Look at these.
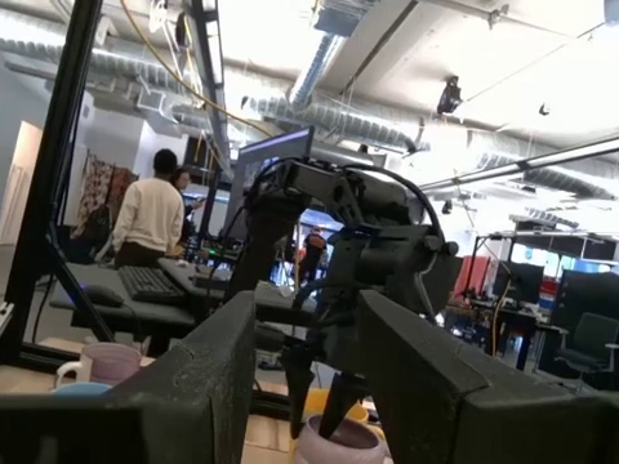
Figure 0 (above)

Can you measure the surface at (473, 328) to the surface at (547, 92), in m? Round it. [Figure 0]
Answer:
2.3 m
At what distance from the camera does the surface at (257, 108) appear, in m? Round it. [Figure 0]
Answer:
4.6 m
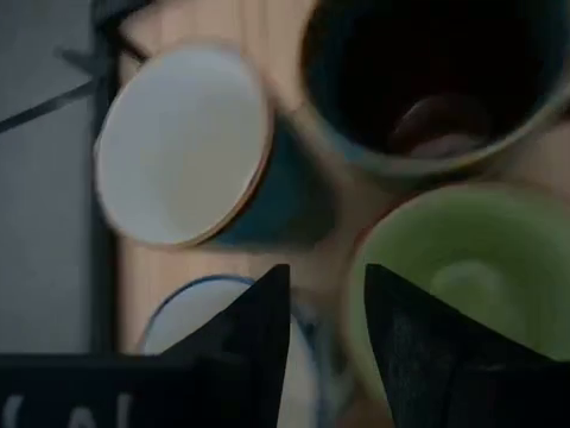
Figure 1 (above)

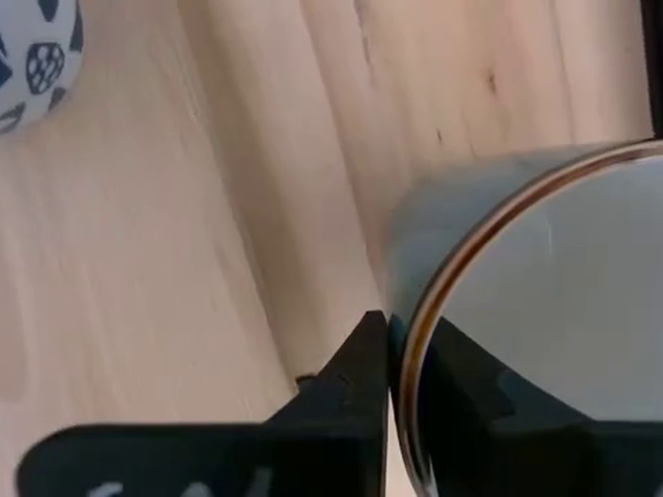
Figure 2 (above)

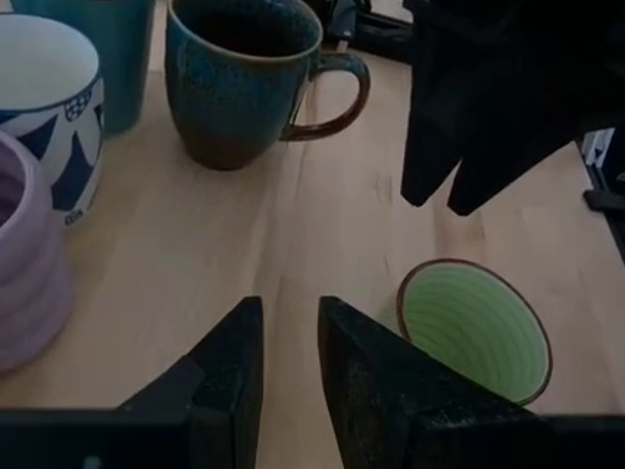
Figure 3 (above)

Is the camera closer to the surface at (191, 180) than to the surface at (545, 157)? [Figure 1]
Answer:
Yes
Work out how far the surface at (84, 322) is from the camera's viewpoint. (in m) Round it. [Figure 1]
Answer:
0.4 m
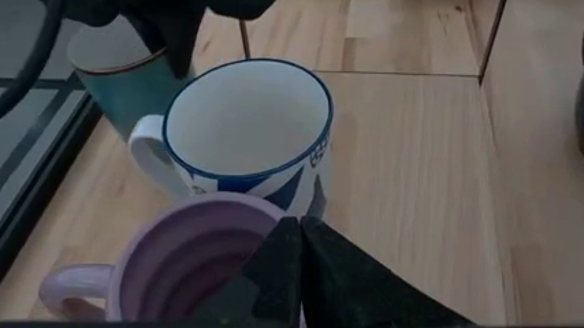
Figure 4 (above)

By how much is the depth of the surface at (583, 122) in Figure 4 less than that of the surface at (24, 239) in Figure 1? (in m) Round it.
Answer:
0.1 m
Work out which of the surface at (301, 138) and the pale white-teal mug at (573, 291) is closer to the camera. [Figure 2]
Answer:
The pale white-teal mug at (573, 291)
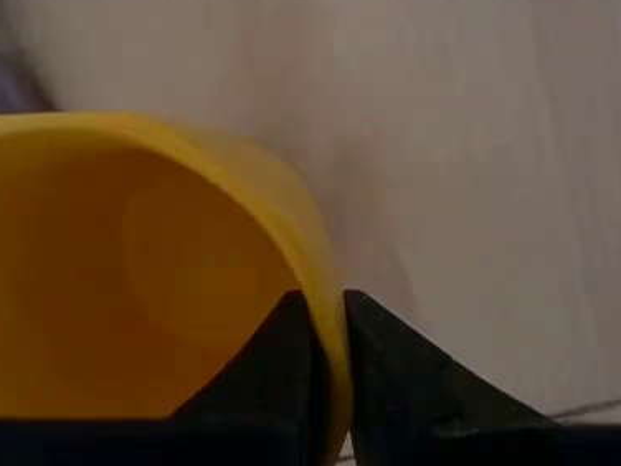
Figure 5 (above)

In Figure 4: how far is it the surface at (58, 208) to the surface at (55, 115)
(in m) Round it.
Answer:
1.7 m
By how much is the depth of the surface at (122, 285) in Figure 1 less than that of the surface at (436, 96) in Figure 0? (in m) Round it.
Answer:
3.9 m
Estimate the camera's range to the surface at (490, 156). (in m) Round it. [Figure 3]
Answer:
0.2 m
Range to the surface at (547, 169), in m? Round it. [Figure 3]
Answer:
0.6 m
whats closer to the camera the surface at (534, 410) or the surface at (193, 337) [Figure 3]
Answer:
The surface at (193, 337)
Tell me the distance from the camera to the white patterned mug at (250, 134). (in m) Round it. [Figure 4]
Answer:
0.2 m
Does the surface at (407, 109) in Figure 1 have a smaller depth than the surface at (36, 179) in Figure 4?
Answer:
Yes
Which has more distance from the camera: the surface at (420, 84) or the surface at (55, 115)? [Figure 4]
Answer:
The surface at (55, 115)
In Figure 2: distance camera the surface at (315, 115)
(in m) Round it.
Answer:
0.2 m
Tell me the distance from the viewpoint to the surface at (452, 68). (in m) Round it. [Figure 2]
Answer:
0.2 m
